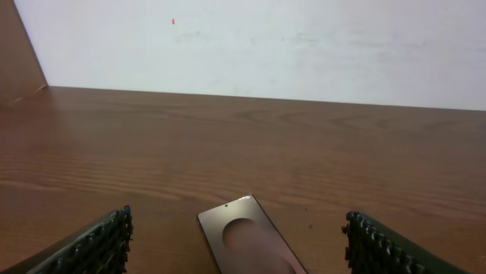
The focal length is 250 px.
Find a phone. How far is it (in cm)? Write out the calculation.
Position in the image: (248, 248)
Opposite edges: (214, 258), (279, 233)
Span in the image = √((279 − 214)² + (258 − 233)²) = 70 px
True span ≈ 7.5 cm
Distance = focal length × true span ÷ span in the image = 250 × 7.5 ÷ 70 = 26.8 cm
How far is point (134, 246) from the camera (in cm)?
26.1
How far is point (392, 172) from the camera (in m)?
0.388
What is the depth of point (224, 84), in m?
0.583
